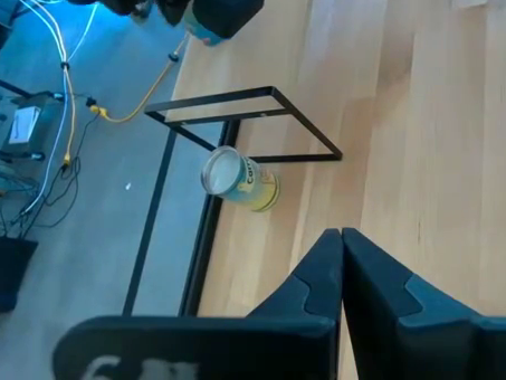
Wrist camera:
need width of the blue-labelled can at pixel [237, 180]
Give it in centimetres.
6.0 cm
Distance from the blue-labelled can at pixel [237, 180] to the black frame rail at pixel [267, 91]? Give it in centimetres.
14.3 cm
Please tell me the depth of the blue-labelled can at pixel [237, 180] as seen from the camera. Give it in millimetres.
467 mm
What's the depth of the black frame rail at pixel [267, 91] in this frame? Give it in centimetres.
36.8 cm
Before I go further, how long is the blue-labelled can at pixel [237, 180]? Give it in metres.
0.111 m
